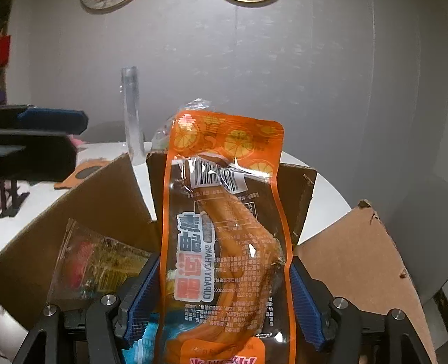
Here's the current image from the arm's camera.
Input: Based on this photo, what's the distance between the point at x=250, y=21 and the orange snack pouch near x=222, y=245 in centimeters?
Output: About 121.8 cm.
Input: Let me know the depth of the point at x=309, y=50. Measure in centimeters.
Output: About 94.8 cm.
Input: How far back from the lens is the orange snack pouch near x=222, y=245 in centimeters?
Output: About 10.8 cm.
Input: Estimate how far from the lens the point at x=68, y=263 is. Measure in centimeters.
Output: About 9.6 cm.
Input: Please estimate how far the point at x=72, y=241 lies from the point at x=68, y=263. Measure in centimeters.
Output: About 1.4 cm.
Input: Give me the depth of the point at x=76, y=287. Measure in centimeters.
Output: About 9.7 cm.
